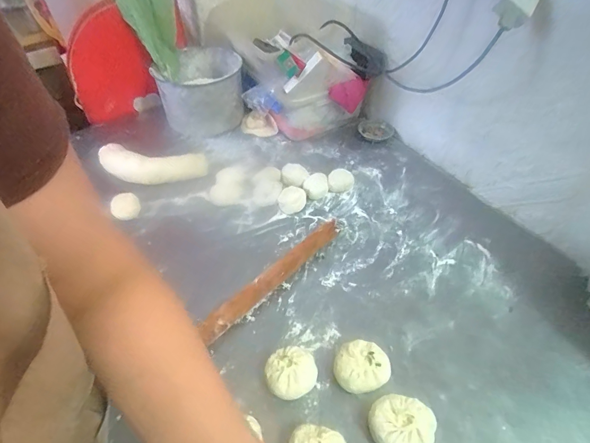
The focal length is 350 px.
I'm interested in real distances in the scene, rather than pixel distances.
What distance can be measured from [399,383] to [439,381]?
2.13 inches

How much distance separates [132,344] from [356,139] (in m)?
0.722

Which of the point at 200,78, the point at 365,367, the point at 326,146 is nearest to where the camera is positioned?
the point at 365,367

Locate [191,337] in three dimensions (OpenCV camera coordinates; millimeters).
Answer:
(-76, 86, 261)

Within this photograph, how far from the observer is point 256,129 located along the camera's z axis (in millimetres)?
907

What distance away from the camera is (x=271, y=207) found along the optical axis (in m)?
0.715

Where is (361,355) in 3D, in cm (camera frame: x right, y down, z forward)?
(8.7, 17.4, 46.1)

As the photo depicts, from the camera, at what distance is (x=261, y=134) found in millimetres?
907

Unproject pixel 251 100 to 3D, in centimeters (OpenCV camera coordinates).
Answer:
(-9.1, -25.7, 74.7)

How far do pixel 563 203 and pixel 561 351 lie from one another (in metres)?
0.233

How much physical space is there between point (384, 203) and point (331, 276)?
0.687ft

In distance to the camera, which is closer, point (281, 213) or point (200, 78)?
point (281, 213)

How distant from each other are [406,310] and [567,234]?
293 millimetres

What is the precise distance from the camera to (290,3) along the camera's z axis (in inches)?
35.36

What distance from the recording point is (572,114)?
0.514 meters

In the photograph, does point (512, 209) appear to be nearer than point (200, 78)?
Yes

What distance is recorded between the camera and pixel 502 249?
622mm

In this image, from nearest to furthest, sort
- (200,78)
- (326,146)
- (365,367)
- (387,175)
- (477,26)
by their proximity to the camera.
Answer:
(365,367) → (477,26) → (387,175) → (326,146) → (200,78)

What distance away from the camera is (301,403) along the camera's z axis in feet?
1.533

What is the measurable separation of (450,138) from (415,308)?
38.3 centimetres

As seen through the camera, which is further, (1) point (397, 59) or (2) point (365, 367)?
(1) point (397, 59)

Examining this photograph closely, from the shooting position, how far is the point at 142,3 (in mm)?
815

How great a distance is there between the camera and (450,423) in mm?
446
